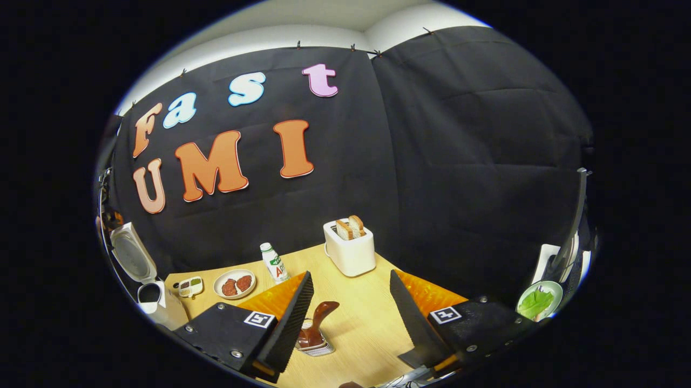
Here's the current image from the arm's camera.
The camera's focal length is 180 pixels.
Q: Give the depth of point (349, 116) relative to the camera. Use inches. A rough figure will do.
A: 33 in
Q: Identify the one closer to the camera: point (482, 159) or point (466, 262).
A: Point (482, 159)
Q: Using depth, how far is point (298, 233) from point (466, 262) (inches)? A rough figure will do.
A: 33 in
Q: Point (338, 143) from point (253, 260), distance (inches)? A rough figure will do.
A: 33 in
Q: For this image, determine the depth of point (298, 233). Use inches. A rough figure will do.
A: 33 in
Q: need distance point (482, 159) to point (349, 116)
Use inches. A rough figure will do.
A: 27 in
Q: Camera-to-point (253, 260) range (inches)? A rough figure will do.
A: 30 in
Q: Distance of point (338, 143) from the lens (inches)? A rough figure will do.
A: 33 in
